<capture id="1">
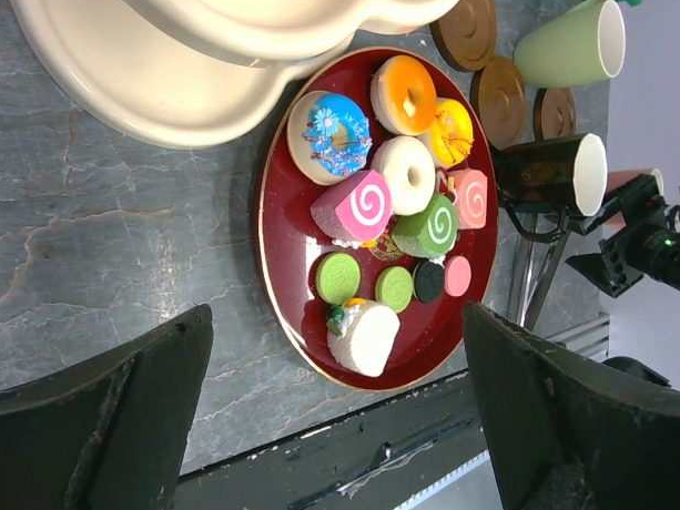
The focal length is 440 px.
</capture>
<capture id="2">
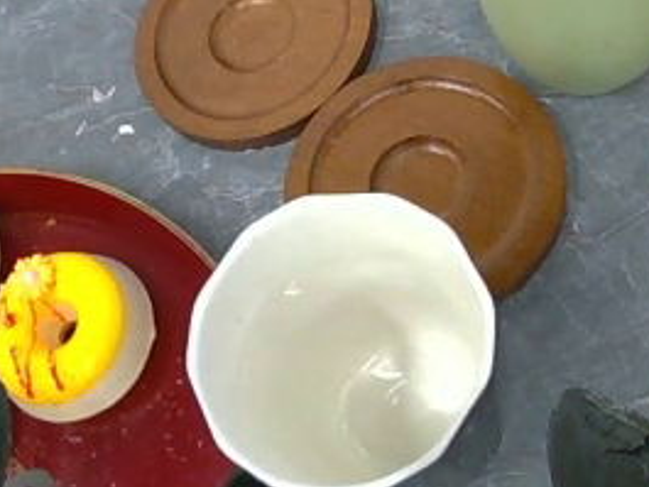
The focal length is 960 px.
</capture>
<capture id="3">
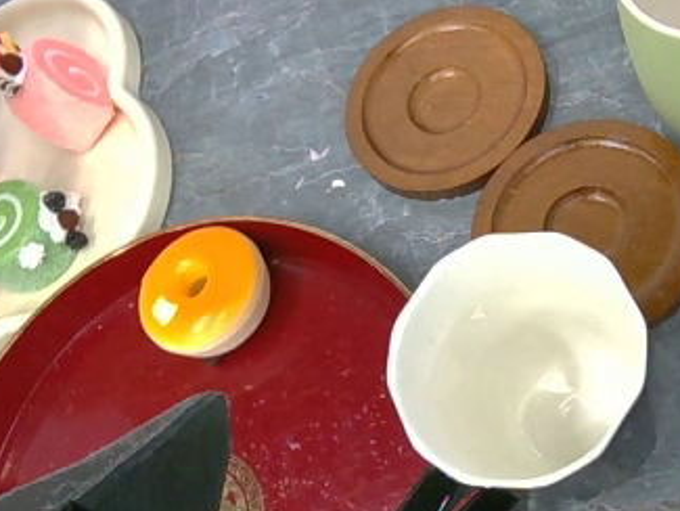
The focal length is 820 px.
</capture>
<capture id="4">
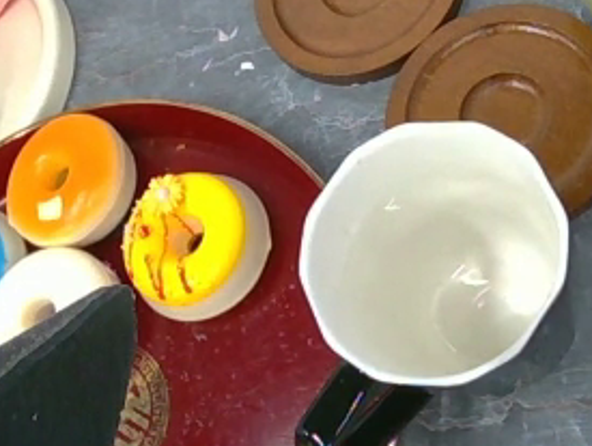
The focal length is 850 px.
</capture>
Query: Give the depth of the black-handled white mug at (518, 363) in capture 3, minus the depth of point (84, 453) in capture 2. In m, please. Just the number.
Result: -0.119
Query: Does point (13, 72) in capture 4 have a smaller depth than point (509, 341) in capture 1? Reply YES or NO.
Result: NO
